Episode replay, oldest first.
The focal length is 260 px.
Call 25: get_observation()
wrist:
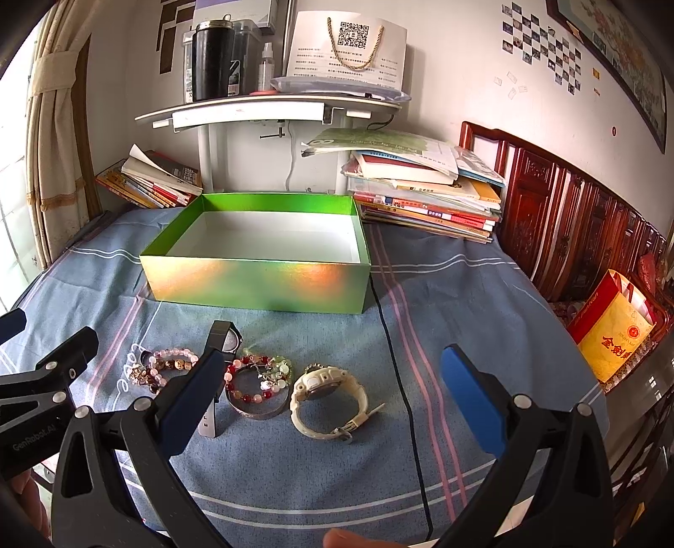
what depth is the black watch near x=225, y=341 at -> 231 mm.
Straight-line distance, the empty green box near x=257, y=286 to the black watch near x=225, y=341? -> 71 mm.
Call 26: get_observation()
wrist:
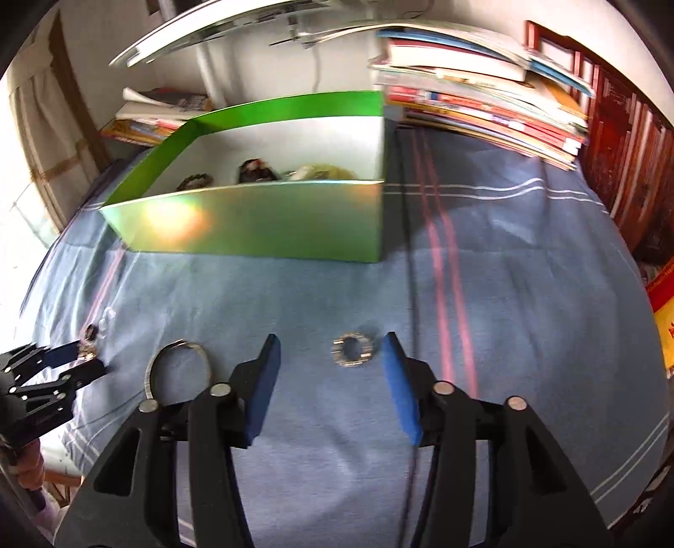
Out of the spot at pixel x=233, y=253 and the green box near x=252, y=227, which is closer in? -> The green box near x=252, y=227.
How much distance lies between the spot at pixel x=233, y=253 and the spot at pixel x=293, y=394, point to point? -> 127 mm.
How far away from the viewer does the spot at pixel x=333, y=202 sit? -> 148 mm.
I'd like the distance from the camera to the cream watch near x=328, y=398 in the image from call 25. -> 215 mm.
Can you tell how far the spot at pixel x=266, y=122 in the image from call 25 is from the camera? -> 556 mm.
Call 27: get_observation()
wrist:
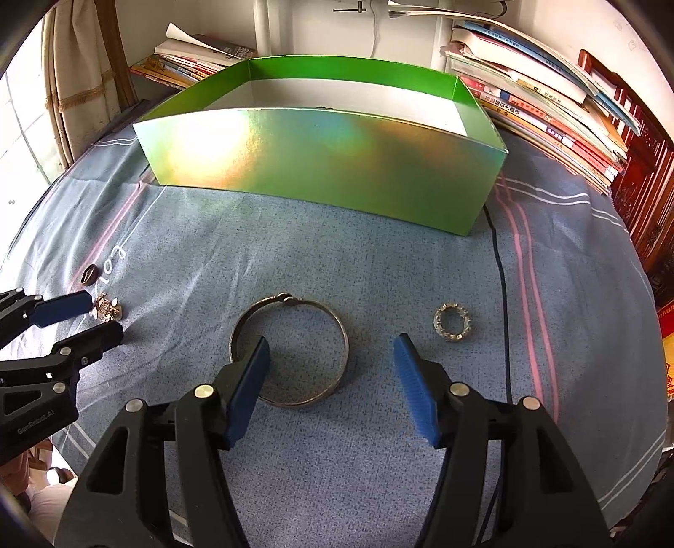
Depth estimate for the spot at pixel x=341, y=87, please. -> 260 mm.
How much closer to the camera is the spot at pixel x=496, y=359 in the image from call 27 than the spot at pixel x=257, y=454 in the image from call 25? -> 47 mm.
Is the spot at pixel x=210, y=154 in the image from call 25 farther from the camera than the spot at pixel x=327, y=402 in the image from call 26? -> Yes.
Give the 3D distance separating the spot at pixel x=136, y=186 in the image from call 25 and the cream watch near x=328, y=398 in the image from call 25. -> 629 mm.
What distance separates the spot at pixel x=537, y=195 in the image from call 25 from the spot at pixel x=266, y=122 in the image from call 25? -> 866 mm.
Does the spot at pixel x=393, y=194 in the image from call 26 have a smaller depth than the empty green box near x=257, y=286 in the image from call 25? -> Yes.
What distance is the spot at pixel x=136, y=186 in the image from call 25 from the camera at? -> 471 mm.
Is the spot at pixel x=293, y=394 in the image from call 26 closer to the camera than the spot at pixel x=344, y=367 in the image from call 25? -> Yes.
